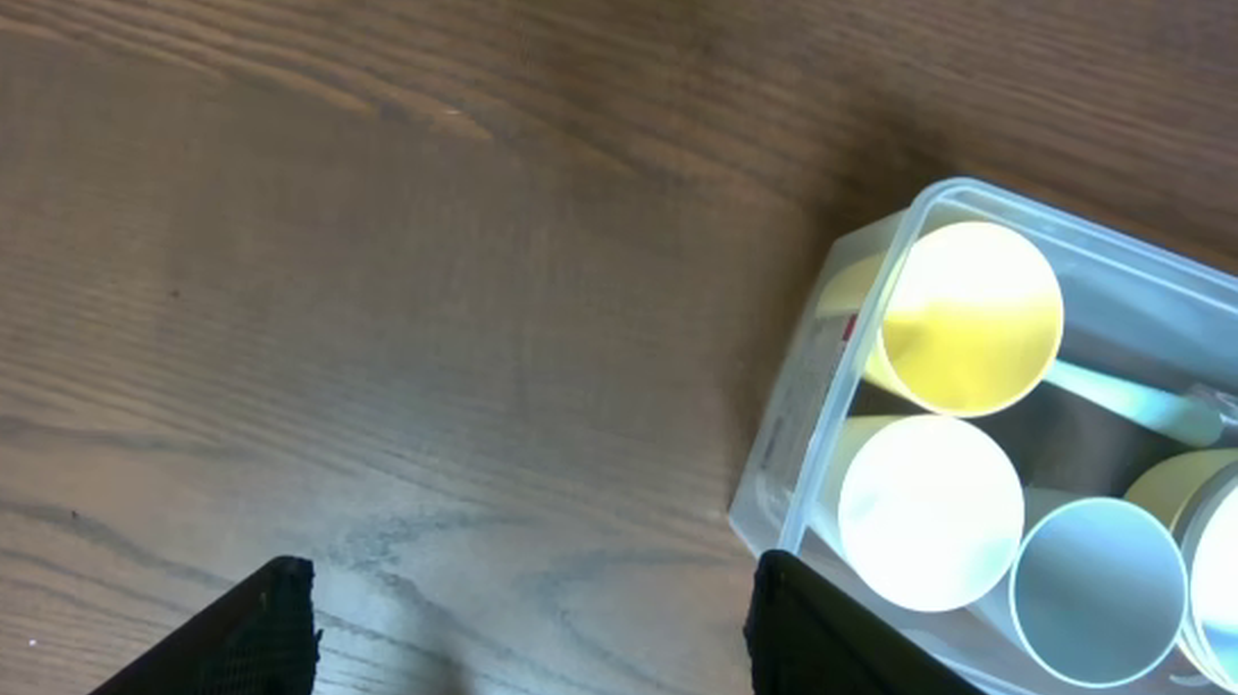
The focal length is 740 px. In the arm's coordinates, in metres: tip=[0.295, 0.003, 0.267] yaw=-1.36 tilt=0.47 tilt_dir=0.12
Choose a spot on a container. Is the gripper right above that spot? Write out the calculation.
Container: at (1150, 303)
Going straight down, the gripper lands at: (488, 405)
Error right in the image: about 0.293 m
Error up in the image: about 0.053 m
Image right, in the arm's axes = (cos(yaw), sin(yaw)) = (cos(-1.36), sin(-1.36)) = (0.209, -0.978)
Image up, in the arm's axes = (-sin(yaw), cos(yaw)) = (0.978, 0.209)
Move = error right * image right + error up * image up = 0.293 * (0.209, -0.978) + 0.053 * (0.978, 0.209) = (0.113, -0.275) m
Goal = tip + move = (0.295, 0.003) + (0.113, -0.275) = (0.408, -0.272) m
Distance to move = sqrt(0.113^2 + (-0.275)^2) = 0.297 m
Lined up (within 0.02 m)? 0.297 >= 0.02, so no
